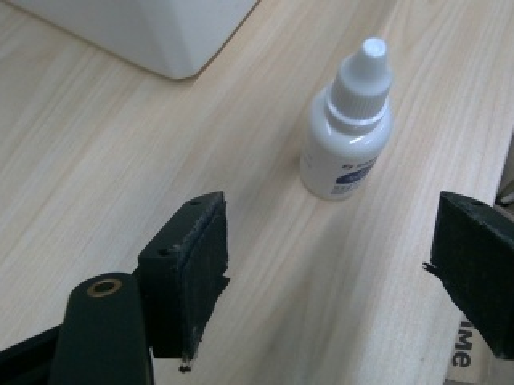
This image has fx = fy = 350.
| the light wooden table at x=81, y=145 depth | 16.5 cm |
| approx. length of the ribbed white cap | 2.5 cm |
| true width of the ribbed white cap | 1.5 cm |
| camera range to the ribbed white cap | 9.6 cm |
